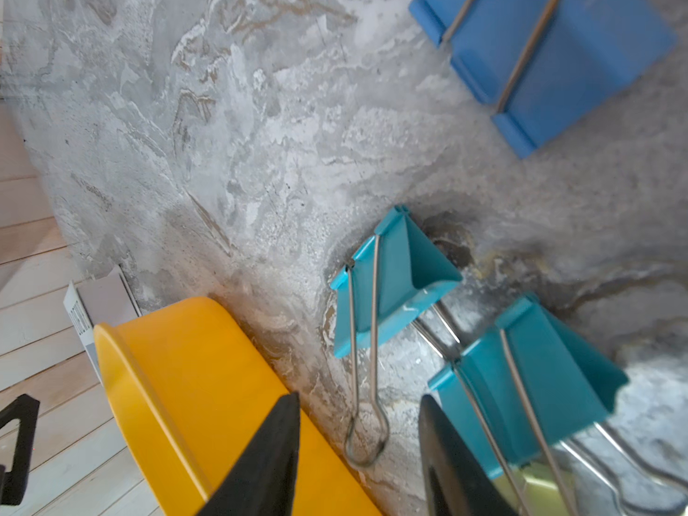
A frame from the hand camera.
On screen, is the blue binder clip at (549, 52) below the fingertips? No.
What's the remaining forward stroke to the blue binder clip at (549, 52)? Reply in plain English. The remaining forward travel before the fingers are even with the blue binder clip at (549, 52) is 0.8 cm.
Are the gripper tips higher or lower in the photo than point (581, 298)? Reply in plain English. In the photo, the gripper tips appear lower than point (581, 298).
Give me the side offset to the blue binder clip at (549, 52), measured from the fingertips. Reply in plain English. Laterally, the blue binder clip at (549, 52) lies away from the gripper tips by 3.7 cm to the right.
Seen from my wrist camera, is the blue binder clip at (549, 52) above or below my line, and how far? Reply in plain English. The TCP, moving up or down in the tool frame to center on the blue binder clip at (549, 52), needs to go 9.0 cm up.
